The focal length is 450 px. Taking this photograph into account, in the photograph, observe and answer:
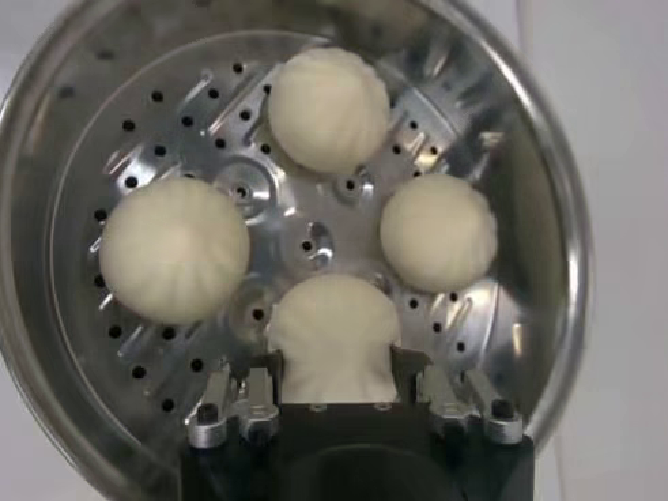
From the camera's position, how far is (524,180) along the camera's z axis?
0.279m

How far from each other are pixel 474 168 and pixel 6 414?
389 mm

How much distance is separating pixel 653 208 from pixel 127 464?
1.620ft

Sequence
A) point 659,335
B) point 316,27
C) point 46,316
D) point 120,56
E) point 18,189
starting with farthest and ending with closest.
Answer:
1. point 659,335
2. point 316,27
3. point 120,56
4. point 46,316
5. point 18,189

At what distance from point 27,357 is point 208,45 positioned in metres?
0.204

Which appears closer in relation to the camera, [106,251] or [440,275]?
[106,251]

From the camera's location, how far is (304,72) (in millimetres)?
250

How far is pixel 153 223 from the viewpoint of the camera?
202 millimetres

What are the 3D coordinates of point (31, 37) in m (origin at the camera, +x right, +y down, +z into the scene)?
(-0.267, -0.188, 0.386)

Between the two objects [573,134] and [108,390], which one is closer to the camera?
[108,390]

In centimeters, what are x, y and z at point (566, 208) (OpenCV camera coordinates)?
(13.3, -2.4, 26.0)

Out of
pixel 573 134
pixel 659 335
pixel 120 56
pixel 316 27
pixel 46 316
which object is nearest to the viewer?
pixel 46 316

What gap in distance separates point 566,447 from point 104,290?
1.565 ft

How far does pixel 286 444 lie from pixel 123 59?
21.0 centimetres

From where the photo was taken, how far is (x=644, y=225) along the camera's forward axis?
0.446m

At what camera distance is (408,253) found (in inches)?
10.24

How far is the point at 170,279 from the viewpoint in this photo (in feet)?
0.670

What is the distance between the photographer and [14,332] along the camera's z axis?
160mm

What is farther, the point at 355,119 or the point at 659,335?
the point at 659,335

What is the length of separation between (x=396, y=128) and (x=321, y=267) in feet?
0.353

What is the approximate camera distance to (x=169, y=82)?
0.265 metres

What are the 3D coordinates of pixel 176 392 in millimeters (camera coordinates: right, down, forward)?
(-85, 76, 236)

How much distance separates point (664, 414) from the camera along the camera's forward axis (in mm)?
425
